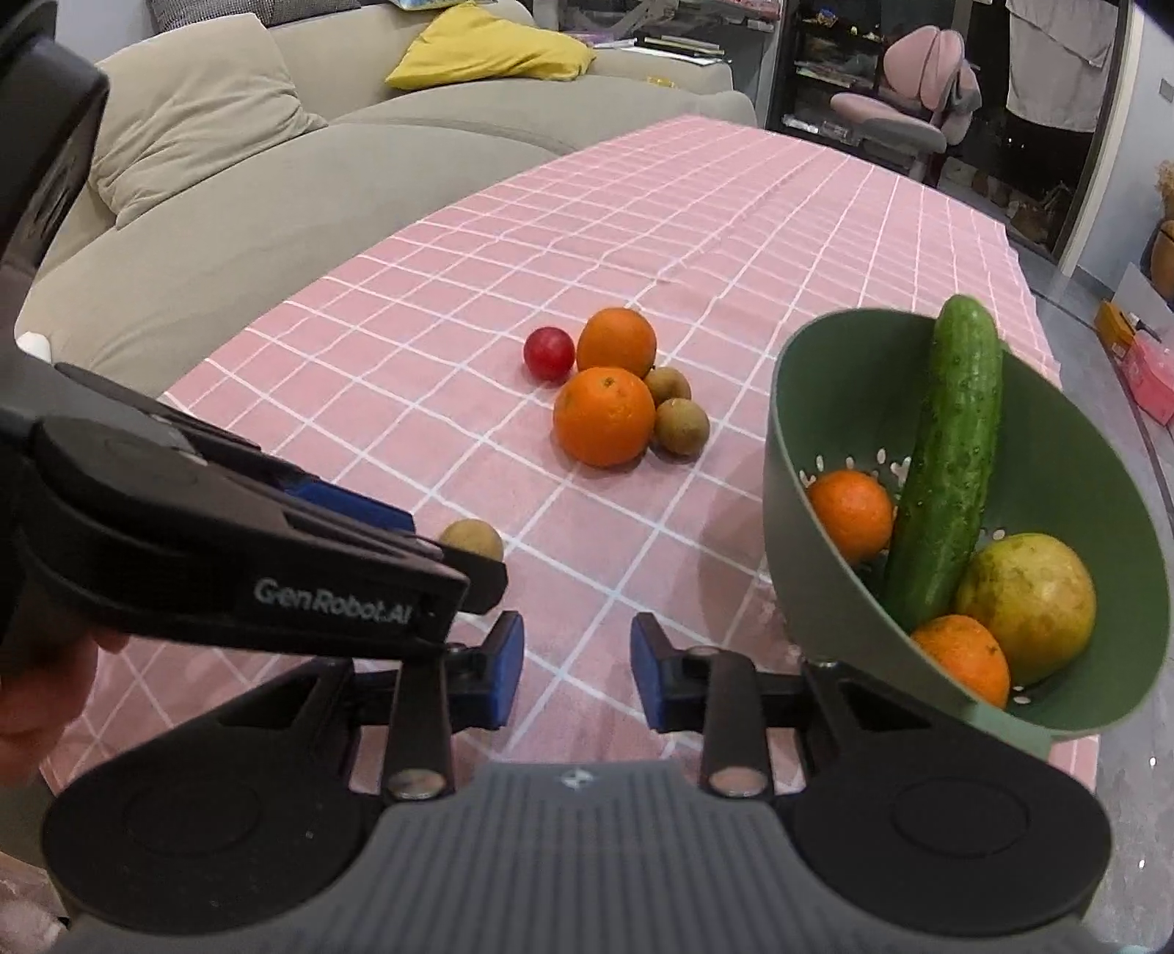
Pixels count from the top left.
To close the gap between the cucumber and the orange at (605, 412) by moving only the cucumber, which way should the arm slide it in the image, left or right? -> left
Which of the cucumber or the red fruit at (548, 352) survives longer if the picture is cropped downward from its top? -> the cucumber
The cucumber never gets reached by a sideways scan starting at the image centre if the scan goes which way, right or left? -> left
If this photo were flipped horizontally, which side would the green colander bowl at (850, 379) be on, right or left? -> left
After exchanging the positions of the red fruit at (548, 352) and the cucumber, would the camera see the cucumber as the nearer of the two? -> no
